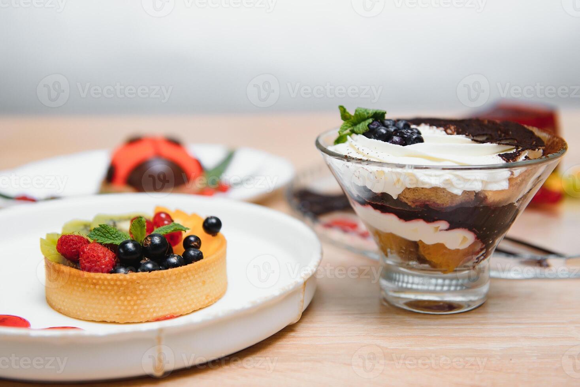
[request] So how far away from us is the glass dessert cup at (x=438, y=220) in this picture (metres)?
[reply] 0.398 m
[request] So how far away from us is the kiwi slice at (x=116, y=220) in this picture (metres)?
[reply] 0.468 m
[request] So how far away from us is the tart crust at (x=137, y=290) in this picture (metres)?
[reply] 0.405 m
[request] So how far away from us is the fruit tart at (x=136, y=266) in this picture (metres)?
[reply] 0.412 m
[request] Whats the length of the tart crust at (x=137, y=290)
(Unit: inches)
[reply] 3.4 in
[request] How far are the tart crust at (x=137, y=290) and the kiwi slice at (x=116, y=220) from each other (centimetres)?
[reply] 7.4 cm
